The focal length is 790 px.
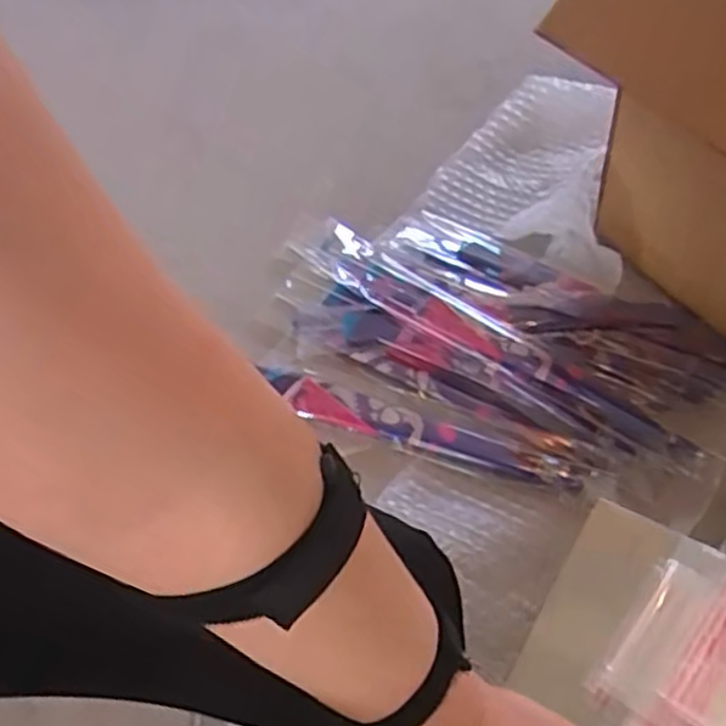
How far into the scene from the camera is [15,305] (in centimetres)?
19.9

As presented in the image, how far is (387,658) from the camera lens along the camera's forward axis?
307 millimetres

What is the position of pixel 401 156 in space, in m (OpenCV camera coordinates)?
(0.096, -0.450, 1.773)

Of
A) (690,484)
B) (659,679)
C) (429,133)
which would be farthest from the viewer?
(429,133)

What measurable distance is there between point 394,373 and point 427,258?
219 millimetres

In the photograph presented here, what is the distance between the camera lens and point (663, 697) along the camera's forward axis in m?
0.398

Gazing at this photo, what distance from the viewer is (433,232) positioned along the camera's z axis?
1.227 meters

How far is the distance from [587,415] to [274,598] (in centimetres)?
79.9

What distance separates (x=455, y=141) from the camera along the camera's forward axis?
1.602m

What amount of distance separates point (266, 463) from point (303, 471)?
2.0cm

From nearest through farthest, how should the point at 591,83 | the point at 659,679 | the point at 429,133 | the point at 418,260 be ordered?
the point at 659,679, the point at 418,260, the point at 591,83, the point at 429,133

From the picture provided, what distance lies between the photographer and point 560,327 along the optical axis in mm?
1094

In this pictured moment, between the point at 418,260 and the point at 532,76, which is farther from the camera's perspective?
the point at 532,76

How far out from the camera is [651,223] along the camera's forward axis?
3.358 ft

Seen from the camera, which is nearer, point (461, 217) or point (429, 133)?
point (461, 217)

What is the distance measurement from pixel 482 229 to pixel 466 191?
101mm

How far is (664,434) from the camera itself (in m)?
0.966

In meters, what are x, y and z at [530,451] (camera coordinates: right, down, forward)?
(0.220, 0.115, 0.993)

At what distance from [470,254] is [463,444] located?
325mm

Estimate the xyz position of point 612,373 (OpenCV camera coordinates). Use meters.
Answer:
(0.347, 0.014, 1.051)

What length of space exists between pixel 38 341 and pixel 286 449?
8.6 centimetres

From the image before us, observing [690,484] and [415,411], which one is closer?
[690,484]

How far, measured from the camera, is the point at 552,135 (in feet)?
4.435
